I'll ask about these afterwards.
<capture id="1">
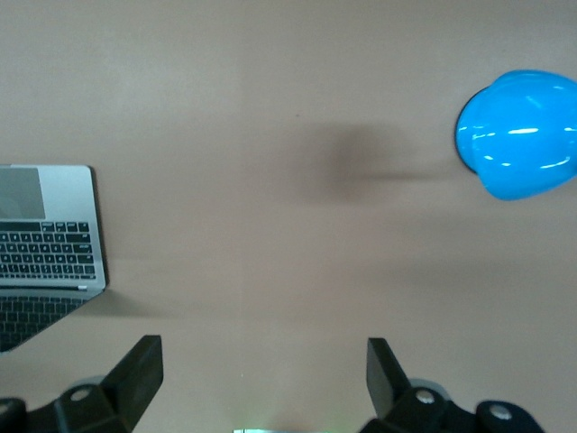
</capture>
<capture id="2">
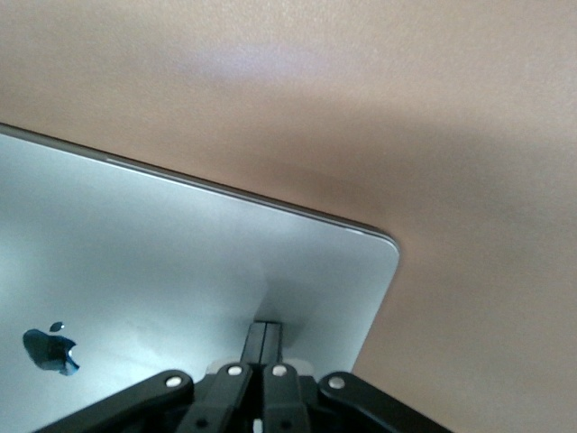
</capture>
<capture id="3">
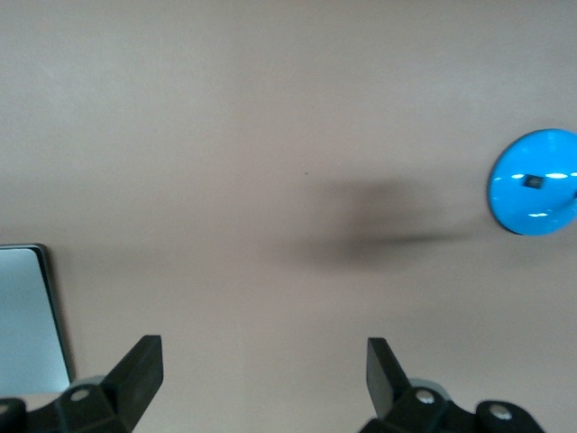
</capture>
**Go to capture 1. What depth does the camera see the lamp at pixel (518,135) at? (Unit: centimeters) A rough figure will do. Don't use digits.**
Twenty-nine centimetres

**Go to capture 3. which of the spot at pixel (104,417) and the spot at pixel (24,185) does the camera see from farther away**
The spot at pixel (24,185)

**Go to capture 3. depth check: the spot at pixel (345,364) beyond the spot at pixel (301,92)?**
Yes

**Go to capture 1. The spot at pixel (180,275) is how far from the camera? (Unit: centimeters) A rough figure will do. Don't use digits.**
Fifty-nine centimetres

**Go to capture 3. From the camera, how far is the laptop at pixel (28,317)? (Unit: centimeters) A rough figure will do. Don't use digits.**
Forty-four centimetres

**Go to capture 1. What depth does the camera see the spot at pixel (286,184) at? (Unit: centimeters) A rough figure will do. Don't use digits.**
Fifty-six centimetres

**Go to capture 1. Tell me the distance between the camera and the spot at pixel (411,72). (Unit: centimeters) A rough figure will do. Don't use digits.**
Fifty-one centimetres

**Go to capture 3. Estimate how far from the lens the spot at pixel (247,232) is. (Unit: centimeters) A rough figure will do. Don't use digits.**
Forty-five centimetres

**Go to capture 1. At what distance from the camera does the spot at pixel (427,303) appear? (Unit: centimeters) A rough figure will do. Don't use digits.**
Sixty centimetres

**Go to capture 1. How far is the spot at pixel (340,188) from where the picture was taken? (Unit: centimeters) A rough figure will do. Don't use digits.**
Fifty-five centimetres

